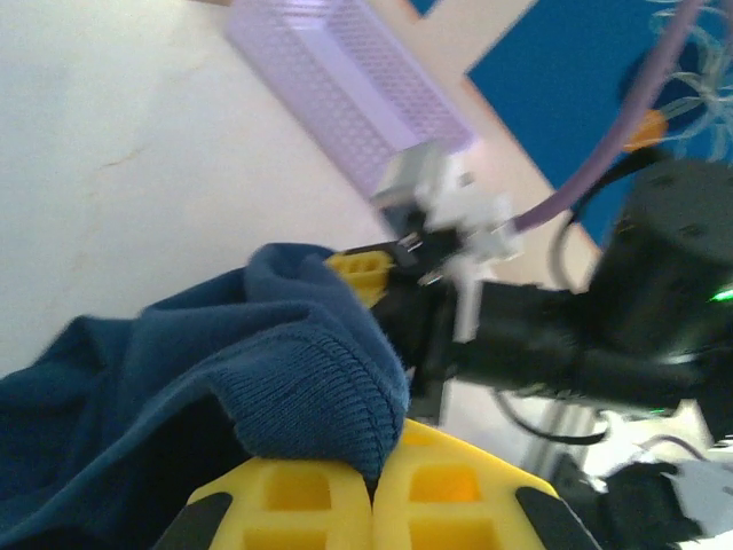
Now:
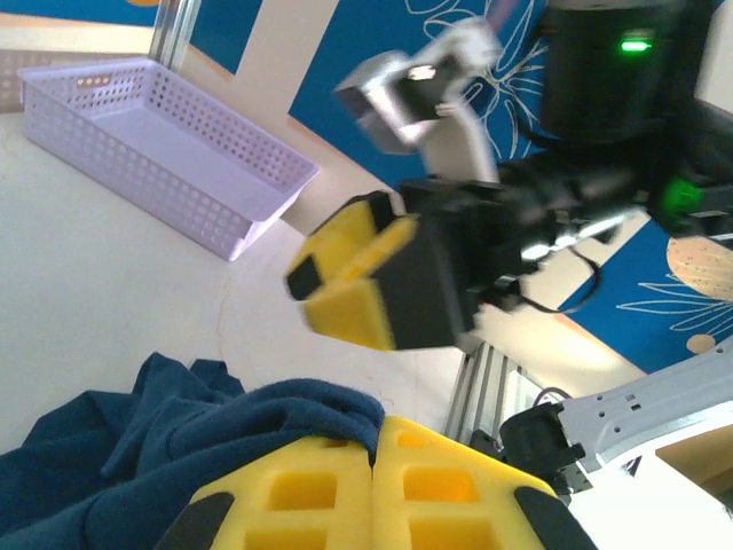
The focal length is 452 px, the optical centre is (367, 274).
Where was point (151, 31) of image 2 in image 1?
out of view
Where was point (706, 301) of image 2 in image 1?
out of view
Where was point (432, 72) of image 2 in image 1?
moved
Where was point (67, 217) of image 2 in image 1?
[245, 119]
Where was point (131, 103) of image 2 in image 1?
[311, 22]
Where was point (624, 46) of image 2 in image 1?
moved
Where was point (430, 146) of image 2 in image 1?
moved
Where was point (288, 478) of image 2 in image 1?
on the gripper
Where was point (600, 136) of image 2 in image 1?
moved
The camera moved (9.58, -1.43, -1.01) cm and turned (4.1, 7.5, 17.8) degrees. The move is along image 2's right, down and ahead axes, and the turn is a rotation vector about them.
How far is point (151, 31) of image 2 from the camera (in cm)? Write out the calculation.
Same point in image 1: out of view, so can't triangulate
Estimated depth ≈ 71.7 cm
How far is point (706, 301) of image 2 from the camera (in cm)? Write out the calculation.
Same point in image 1: out of view, so can't triangulate
Estimated depth ≈ 64.4 cm
